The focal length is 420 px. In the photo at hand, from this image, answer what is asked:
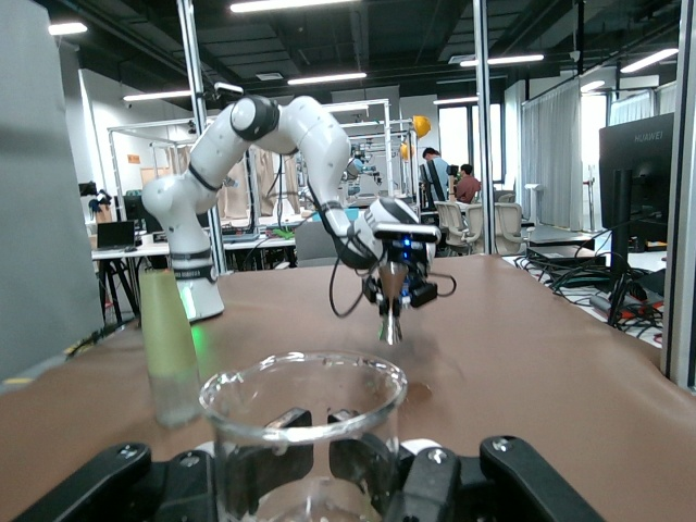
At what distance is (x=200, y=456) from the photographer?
0.112 m

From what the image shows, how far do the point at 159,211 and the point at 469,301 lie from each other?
2.780 ft

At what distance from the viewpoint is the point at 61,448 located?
599 mm

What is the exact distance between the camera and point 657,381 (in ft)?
2.123

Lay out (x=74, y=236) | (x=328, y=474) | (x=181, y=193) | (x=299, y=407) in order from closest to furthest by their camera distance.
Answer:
(x=328, y=474) < (x=299, y=407) < (x=181, y=193) < (x=74, y=236)

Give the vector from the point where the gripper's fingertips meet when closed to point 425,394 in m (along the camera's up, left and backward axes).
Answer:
(-0.151, -0.131, -0.510)

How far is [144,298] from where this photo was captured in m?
0.603

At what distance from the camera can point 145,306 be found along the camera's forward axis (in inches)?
23.80

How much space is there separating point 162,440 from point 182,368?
0.339 ft

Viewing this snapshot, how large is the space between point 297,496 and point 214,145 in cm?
107.7

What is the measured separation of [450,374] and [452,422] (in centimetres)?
14.8

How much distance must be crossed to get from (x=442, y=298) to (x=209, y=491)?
3.696ft

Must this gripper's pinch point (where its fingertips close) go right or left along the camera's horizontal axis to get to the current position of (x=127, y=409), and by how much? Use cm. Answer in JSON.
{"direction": "left", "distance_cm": 35.9}

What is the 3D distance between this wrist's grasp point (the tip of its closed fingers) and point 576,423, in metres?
0.532

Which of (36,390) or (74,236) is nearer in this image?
(36,390)

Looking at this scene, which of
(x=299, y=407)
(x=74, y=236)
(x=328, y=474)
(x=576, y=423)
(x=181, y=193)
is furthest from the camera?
(x=74, y=236)

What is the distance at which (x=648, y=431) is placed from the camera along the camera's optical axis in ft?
1.748

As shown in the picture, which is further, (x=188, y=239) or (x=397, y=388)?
(x=188, y=239)

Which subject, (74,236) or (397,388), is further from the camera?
(74,236)

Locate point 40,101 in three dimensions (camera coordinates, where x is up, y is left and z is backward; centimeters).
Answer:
(63.4, 121.8, -163.9)

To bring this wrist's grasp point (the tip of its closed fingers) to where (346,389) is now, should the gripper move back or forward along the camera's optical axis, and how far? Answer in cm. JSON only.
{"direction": "back", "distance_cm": 3.3}

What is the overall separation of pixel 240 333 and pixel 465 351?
543 millimetres

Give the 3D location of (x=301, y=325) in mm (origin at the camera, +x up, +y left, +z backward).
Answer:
(-159, 123, -1064)

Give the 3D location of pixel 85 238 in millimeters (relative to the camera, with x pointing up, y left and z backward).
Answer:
(109, 1197, -1886)

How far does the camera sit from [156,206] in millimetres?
1059

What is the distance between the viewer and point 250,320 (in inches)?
44.84

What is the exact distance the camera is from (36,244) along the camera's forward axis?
1583 mm
